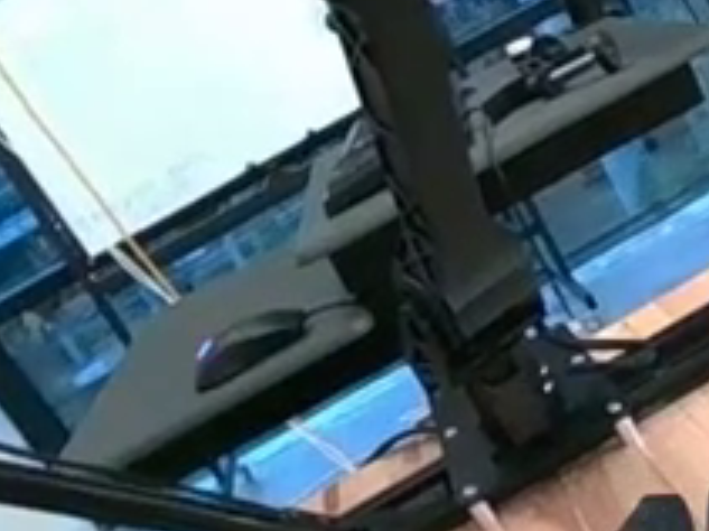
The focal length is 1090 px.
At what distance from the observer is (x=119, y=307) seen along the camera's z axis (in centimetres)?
351.4

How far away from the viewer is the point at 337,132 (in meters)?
3.376

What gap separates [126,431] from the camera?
3.698 feet

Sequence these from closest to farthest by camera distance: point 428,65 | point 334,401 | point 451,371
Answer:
point 428,65
point 451,371
point 334,401

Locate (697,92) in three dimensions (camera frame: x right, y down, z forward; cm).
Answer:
(32.0, -16.4, 99.5)

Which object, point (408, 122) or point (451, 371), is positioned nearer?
point (408, 122)

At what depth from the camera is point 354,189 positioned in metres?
1.097

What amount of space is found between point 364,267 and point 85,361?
9.018 feet

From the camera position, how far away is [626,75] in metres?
1.019

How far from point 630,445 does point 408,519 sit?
157 millimetres

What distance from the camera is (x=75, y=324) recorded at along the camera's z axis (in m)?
3.627

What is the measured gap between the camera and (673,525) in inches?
3.54

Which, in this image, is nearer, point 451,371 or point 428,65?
point 428,65

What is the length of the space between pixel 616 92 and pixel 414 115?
0.463 metres

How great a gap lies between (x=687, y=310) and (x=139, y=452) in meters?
0.535

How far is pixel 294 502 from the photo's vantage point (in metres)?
0.874

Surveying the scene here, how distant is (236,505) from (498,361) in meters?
0.196

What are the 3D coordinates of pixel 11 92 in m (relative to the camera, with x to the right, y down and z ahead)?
(-0.942, -0.483, 3.440)

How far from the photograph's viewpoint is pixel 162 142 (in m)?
3.416

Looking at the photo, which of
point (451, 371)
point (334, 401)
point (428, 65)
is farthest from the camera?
point (334, 401)

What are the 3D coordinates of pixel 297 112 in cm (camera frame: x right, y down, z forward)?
(-14.6, -44.3, 335.9)

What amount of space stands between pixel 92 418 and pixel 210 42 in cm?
225.2
